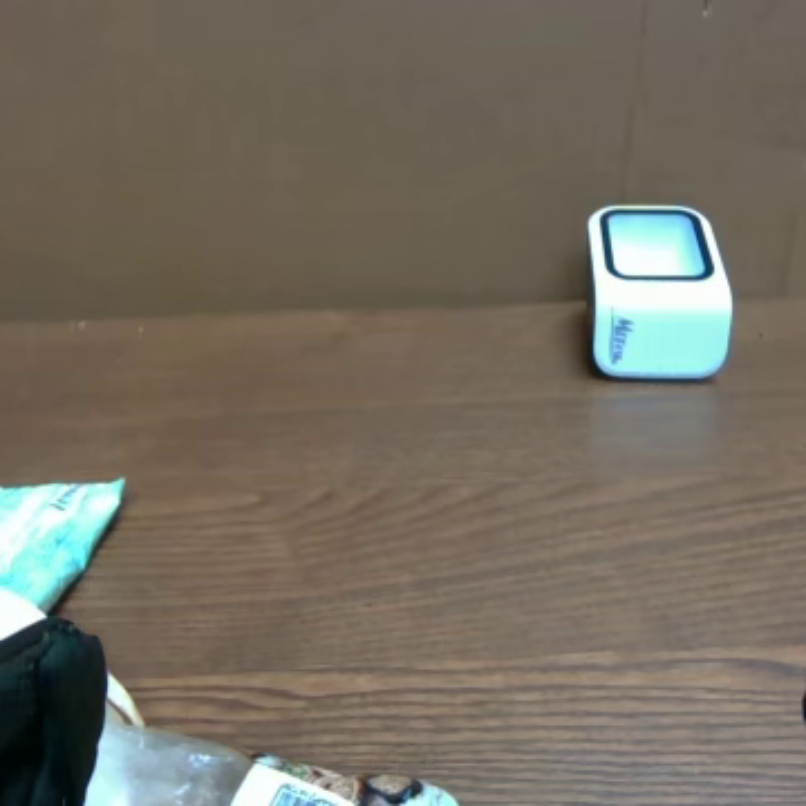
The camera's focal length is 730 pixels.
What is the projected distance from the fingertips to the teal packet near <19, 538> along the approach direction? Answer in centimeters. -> Approximately 20.5 cm
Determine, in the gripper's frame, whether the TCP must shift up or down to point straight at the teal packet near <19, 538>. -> Down
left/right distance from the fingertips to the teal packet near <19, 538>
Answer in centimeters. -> Left by 19.9 cm
